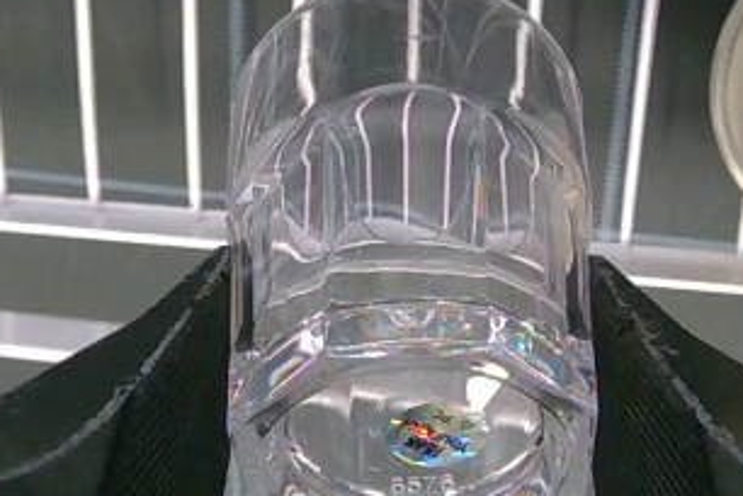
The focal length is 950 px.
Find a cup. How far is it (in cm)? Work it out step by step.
Position in the image: (409, 212)
Endpoints: (234, 268), (586, 268)
Span in the image = 586 − 234 = 352 px
Actual span ≈ 5.0 cm
Distance from the camera = focal length × actual span / span in the image = 950 × 5.0 / 352 = 13.5 cm
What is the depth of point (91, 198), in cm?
27.9
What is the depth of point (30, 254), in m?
0.30
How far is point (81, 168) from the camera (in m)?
0.29
